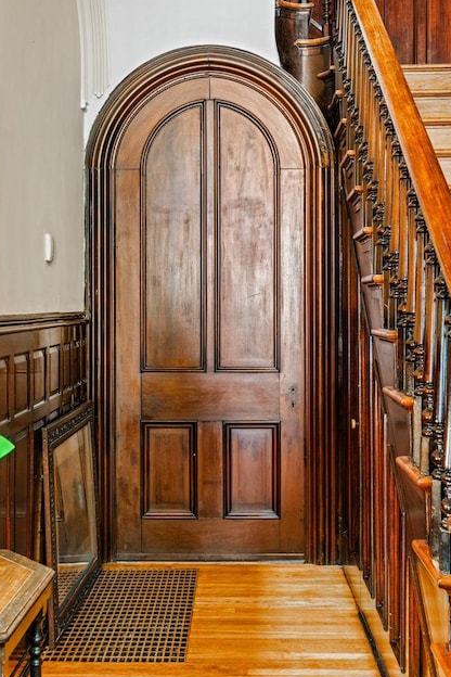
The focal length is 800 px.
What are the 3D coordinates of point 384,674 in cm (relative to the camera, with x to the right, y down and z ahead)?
(55, 115, 283)

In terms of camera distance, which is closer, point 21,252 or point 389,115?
point 389,115

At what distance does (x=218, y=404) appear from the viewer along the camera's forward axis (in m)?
4.07

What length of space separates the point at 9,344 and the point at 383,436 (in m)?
1.47

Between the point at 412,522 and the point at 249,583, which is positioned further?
the point at 249,583

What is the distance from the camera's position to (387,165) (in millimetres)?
2560

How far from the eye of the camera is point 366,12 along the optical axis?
275cm

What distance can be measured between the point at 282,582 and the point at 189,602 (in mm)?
497

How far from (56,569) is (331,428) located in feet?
5.04

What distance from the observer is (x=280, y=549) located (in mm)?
4101

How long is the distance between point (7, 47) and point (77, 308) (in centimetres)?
145

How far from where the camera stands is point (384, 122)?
250 cm

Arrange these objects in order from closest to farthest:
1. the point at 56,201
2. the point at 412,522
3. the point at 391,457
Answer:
1. the point at 412,522
2. the point at 391,457
3. the point at 56,201

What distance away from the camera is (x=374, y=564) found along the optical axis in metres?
3.36

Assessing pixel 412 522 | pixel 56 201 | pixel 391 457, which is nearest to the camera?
pixel 412 522

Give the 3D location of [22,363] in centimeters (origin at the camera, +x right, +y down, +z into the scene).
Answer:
(-71, 9, 283)

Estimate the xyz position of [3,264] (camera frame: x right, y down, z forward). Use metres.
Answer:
(-0.73, -0.25, 2.65)

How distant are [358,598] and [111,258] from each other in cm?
197

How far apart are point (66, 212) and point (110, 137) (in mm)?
636

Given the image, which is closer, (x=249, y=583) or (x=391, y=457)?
(x=391, y=457)

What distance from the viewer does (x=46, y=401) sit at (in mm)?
3196

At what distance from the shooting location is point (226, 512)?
4.11 m

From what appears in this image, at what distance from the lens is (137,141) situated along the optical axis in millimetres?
4039
